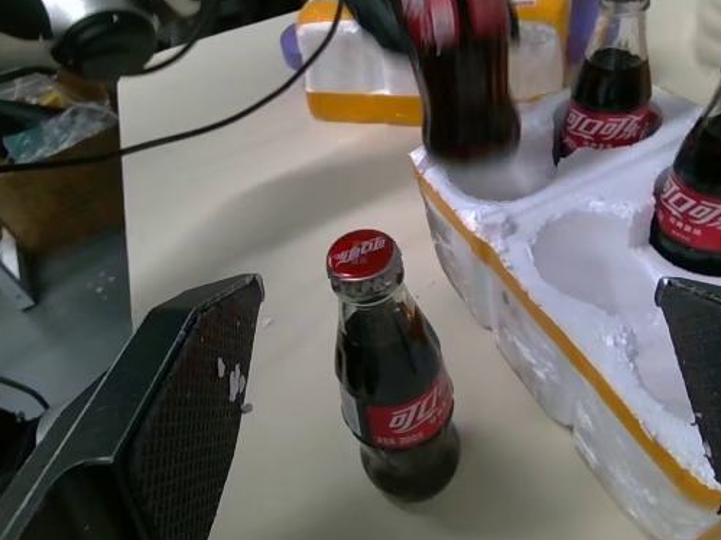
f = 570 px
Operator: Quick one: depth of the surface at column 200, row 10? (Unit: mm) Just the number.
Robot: 378
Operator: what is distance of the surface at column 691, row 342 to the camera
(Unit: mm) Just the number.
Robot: 91
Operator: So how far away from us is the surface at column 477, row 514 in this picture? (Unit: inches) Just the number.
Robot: 11.9
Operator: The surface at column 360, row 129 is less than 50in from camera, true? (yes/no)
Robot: yes
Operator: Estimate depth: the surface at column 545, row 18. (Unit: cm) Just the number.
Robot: 47.4
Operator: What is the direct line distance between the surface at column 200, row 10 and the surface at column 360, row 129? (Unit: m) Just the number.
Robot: 0.219
